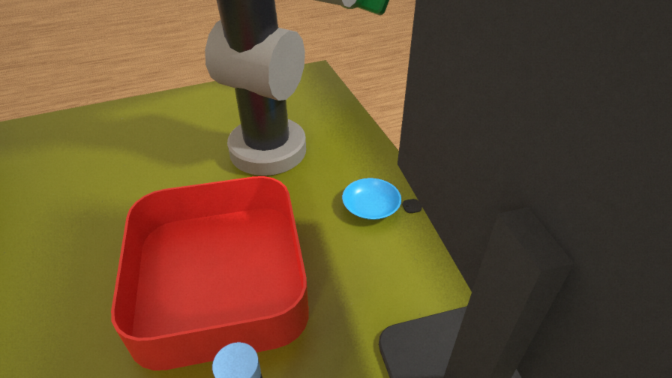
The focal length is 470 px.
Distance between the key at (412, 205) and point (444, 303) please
About 0.180 metres.

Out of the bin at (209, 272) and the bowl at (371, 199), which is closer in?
The bin.

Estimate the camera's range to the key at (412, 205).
About 0.743 metres.

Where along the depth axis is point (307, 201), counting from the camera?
About 0.755 metres.

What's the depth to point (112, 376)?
About 0.541 metres.

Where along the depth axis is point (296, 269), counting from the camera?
About 0.650 metres.

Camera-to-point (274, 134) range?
About 0.782 metres.

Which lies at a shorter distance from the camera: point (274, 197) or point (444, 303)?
Point (444, 303).

